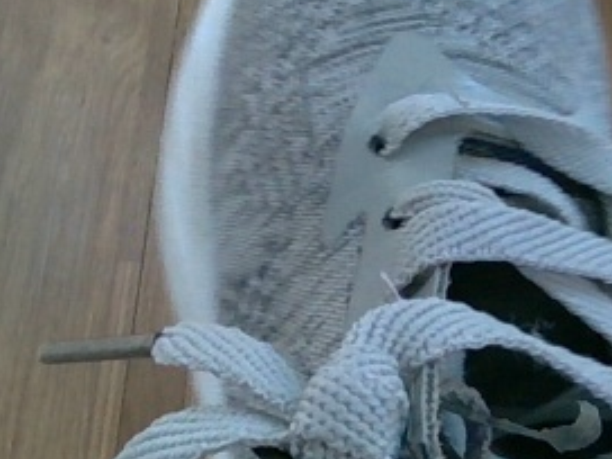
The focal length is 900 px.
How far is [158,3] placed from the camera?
0.64 metres

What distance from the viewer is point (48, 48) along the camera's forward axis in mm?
625

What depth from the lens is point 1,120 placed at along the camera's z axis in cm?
60.8

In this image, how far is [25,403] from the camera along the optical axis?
53.7 centimetres

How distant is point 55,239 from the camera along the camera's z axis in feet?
1.88

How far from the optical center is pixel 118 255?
1.864 ft

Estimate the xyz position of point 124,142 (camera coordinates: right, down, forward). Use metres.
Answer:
(-0.121, -0.058, 0.598)

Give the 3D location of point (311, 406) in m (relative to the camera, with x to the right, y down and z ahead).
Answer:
(0.000, 0.016, 0.082)

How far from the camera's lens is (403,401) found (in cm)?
8.3

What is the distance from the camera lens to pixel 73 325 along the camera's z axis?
55.1cm

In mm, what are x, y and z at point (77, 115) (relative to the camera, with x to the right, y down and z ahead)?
(-156, -77, 606)

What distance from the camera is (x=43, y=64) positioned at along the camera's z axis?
62.1 centimetres

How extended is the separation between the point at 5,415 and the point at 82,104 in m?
0.21
